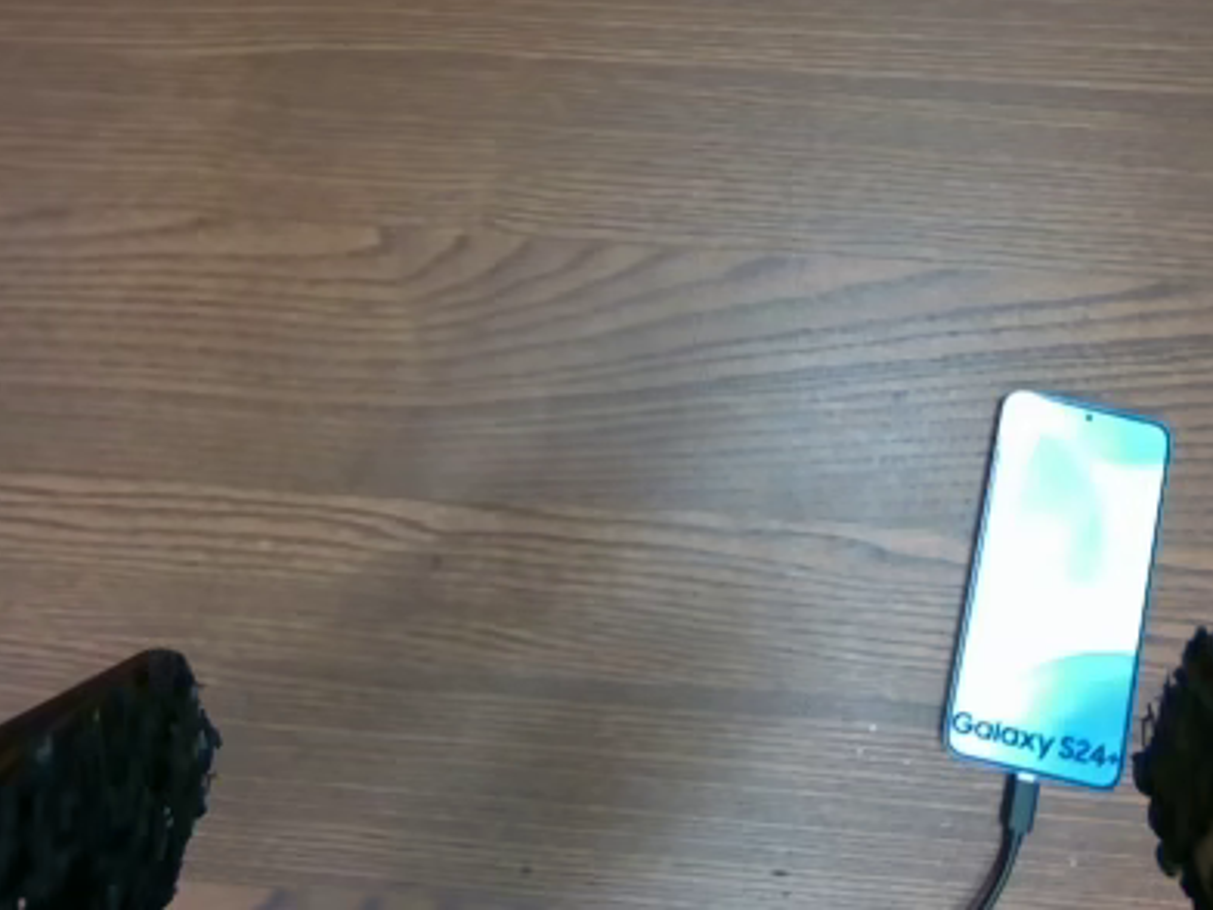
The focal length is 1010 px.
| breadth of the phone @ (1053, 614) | 0.075 metres |
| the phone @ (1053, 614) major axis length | 0.158 metres |
